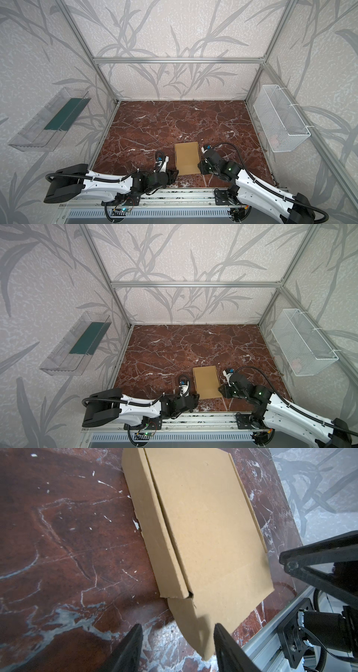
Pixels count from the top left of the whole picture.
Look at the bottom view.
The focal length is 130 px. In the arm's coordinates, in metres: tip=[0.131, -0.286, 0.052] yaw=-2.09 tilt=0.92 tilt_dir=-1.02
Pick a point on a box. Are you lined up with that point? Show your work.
Box: pixel (186, 622)
Spot straight below the gripper: (156, 622)
Offset right in the image ≈ 0.013 m
Offset up in the image ≈ 0.003 m
Image right, in the arm's axes = (cos(yaw), sin(yaw)) = (cos(-2.09), sin(-2.09)) = (-0.496, -0.868)
Image up, in the arm's axes = (-sin(yaw), cos(yaw)) = (0.868, -0.496)
Move = offset right * image right + offset up * image up = 0.013 * (-0.496, -0.868) + 0.003 * (0.868, -0.496) = (-0.004, -0.013) m
Goal = tip + move = (0.131, -0.286) + (-0.004, -0.013) = (0.127, -0.299) m
Distance to move = sqrt((-0.004)^2 + (-0.013)^2) = 0.014 m
Lined up (within 0.02 m)? 0.014 < 0.02, so yes
